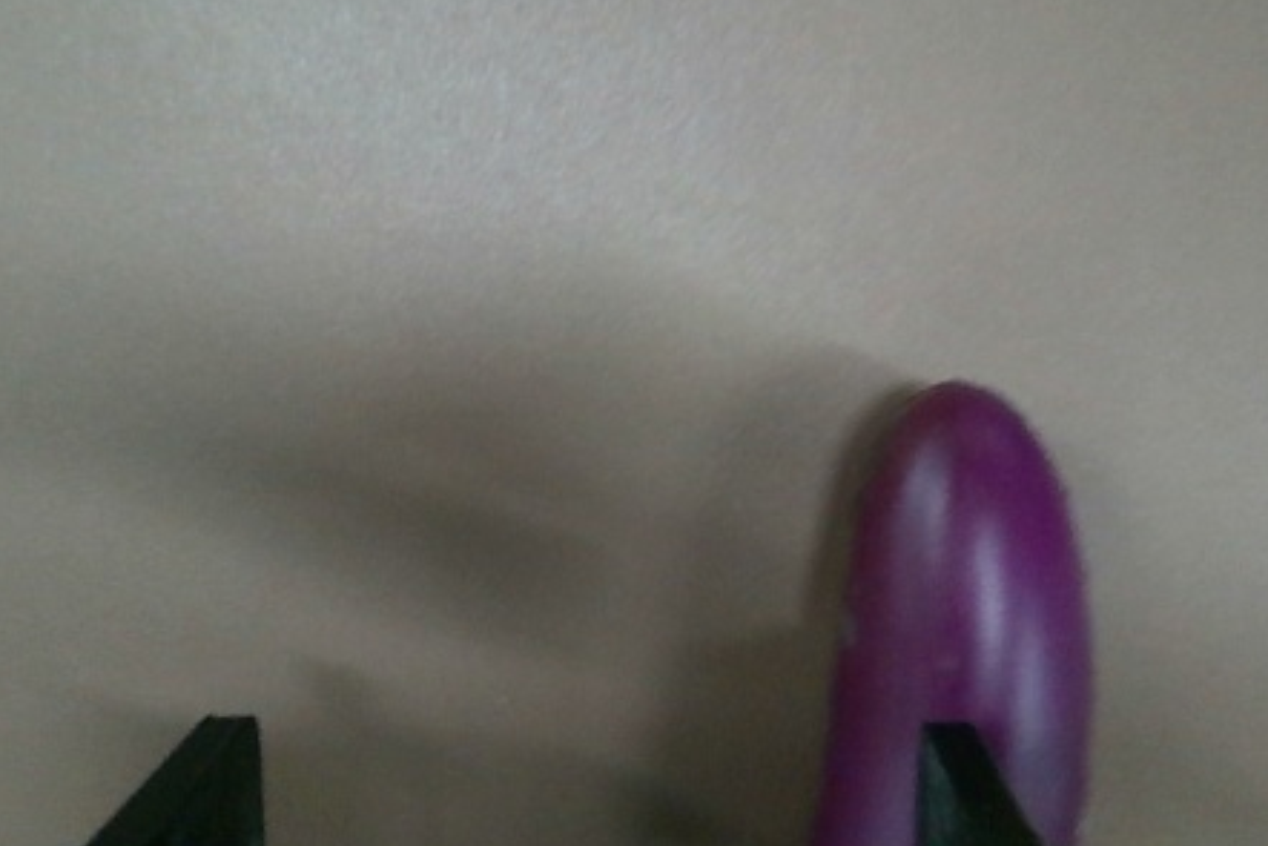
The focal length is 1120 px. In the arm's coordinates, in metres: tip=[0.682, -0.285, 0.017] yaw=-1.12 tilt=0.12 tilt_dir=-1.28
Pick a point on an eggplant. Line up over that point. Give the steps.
Eggplant: pixel (953, 686)
Going straight down, the gripper lands at: (586, 677)
Error right in the picture: about 0.052 m
Error up in the picture: about 0.007 m
Picture right, in the arm's axes = (cos(yaw), sin(yaw)) = (cos(-1.12), sin(-1.12)) = (0.436, -0.900)
Picture up, in the arm's axes = (-sin(yaw), cos(yaw)) = (0.900, 0.436)
Move = error right * picture right + error up * picture up = 0.052 * (0.436, -0.900) + 0.007 * (0.900, 0.436) = (0.029, -0.044) m
Target = tip + move = (0.682, -0.285) + (0.029, -0.044) = (0.711, -0.329) m
Distance to move = sqrt(0.029^2 + (-0.044)^2) = 0.053 m
Already lined up (within 0.02 m)? 0.053 >= 0.02, so no
